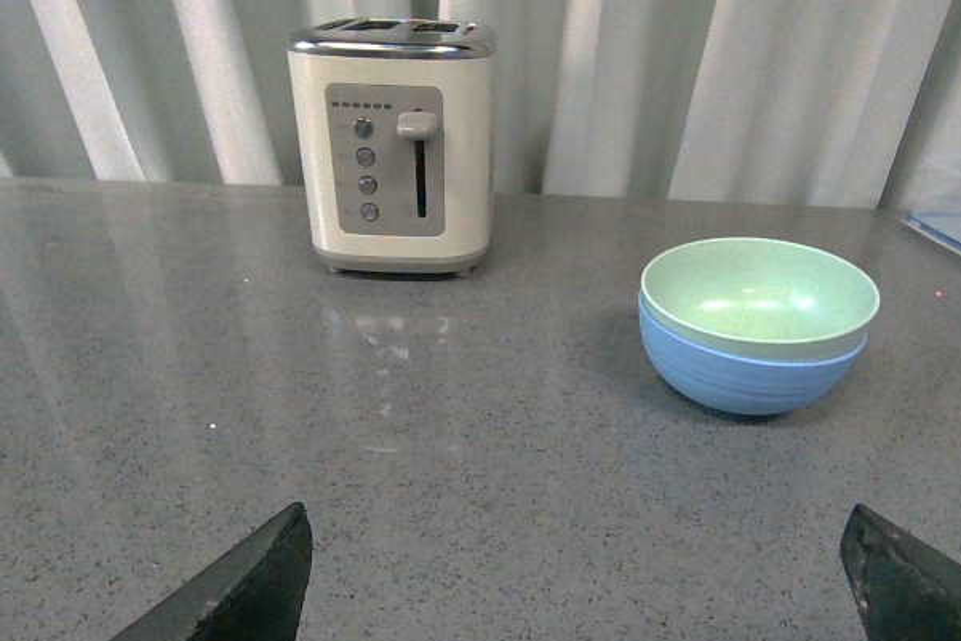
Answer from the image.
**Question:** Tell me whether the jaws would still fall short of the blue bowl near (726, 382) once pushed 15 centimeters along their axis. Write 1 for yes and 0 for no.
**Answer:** 1

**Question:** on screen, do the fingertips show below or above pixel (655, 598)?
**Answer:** In the image, the fingertips are above pixel (655, 598).

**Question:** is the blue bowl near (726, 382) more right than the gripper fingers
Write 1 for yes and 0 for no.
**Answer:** 1

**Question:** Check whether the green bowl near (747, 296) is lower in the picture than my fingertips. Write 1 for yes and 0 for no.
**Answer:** 0.

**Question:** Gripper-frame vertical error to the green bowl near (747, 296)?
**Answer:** It's 9.4 centimeters down.

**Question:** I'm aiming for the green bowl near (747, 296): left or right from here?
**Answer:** Right, judging by the image.

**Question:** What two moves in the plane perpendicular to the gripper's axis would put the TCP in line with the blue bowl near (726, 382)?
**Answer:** Shift 11.1 centimeters right and 10.3 centimeters down.

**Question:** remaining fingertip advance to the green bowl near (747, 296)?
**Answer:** About 34.1 centimeters.

